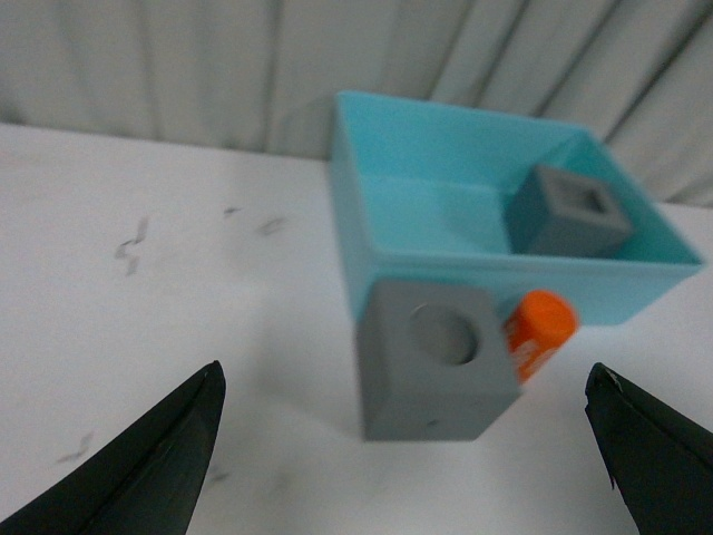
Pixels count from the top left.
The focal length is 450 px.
The breadth of the cube at <437, 370> is about 4.4 inches.
